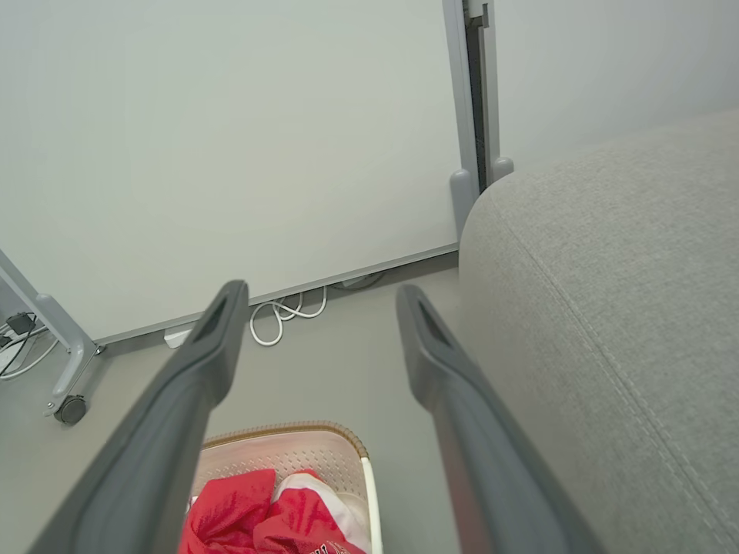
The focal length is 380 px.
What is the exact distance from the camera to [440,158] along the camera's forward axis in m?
0.73

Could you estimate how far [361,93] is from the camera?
637 millimetres

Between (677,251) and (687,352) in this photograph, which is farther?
(677,251)

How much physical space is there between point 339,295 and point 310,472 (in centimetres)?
47.5

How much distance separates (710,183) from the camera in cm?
32.3

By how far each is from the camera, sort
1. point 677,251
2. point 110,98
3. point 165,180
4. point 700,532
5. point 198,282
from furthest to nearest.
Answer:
point 198,282
point 165,180
point 110,98
point 677,251
point 700,532

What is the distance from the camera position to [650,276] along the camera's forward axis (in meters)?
0.27

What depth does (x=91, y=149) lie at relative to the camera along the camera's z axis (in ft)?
2.01

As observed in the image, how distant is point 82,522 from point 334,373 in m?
0.70

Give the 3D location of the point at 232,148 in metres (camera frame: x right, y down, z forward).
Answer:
(-0.248, -0.234, 0.653)

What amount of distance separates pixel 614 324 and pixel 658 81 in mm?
664

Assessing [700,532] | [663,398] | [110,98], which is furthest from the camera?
[110,98]

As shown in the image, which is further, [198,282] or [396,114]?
[198,282]

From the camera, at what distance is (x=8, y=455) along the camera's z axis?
724mm

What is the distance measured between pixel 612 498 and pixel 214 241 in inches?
28.92

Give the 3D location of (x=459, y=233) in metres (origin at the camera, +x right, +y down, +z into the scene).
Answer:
(0.191, -0.093, 0.830)

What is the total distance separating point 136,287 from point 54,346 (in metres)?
0.53

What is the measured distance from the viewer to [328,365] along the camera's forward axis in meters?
0.75

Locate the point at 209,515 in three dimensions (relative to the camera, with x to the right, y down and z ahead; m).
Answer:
(-0.179, 0.269, 0.399)

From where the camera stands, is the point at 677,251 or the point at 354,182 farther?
the point at 354,182

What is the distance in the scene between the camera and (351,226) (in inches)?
30.86

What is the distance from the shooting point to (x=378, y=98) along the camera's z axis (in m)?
0.65
